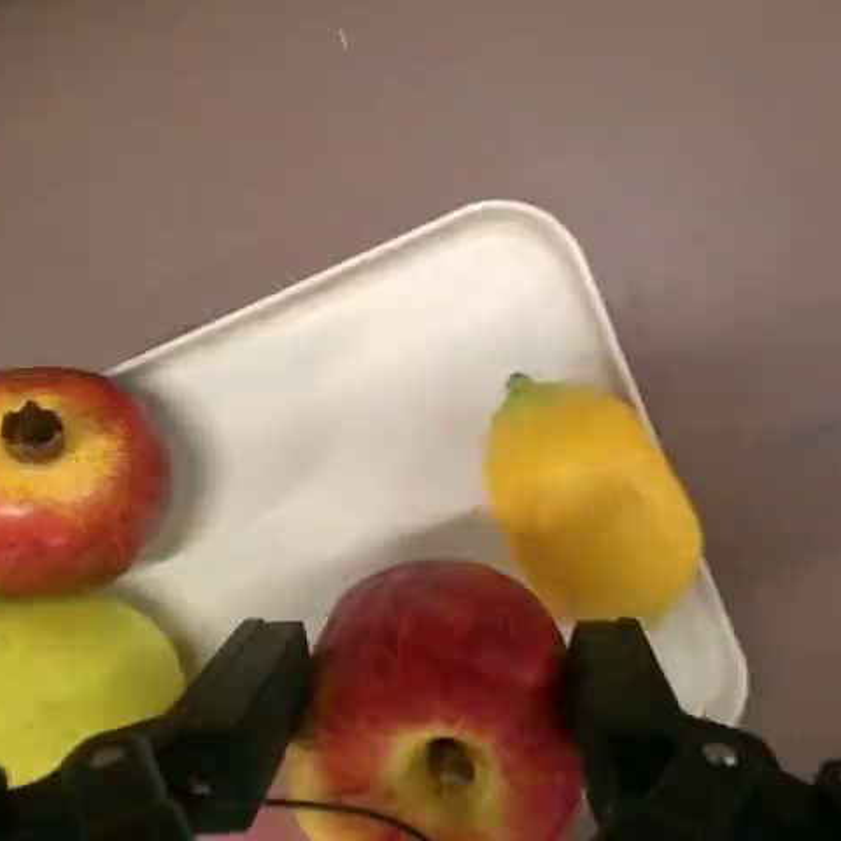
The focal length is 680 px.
The length of the lemon is about 9.0 cm.
A grasp on the lemon requires a jaw opening of about 5.5 cm.
Between the red apple and the lemon, the one closer to the camera is the red apple.
The distance separating the red apple at (431, 692) and the lemon at (591, 496) is roughly 8.8 cm.
